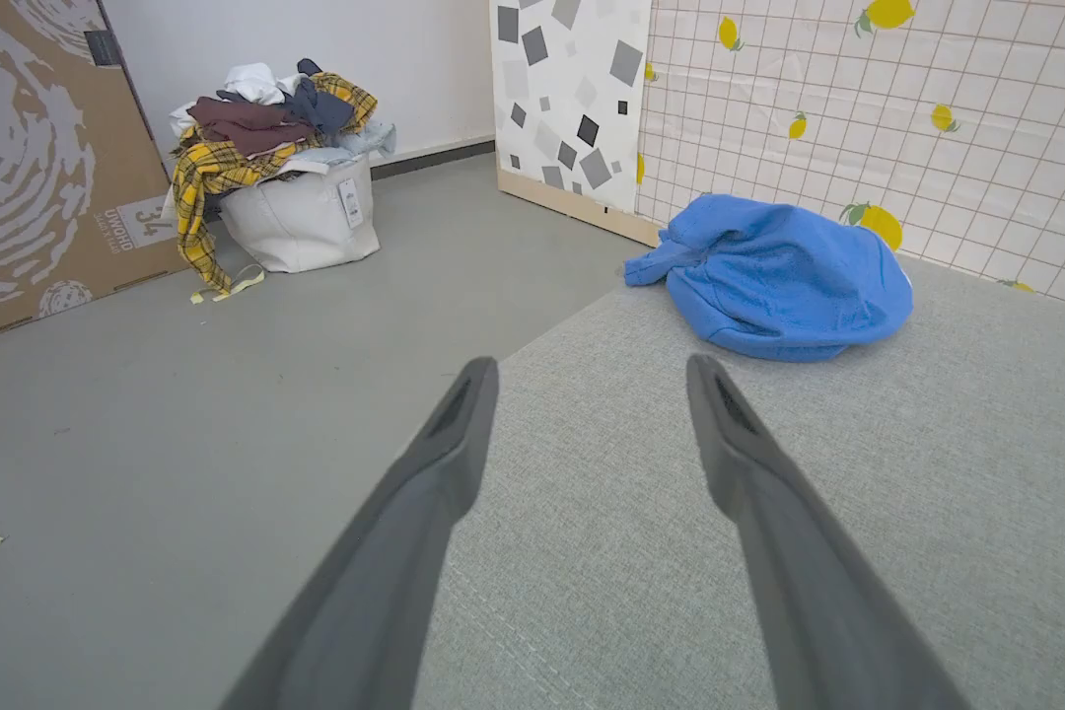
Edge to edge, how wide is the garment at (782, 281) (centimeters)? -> 10.4 cm
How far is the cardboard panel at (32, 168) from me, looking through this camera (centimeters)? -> 91.3 cm
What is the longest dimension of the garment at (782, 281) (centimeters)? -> 18.0 cm
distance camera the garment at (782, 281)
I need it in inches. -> 12.8 in
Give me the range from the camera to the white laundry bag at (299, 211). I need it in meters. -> 1.123 m
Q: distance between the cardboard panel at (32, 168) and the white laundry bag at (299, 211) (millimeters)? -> 496 mm
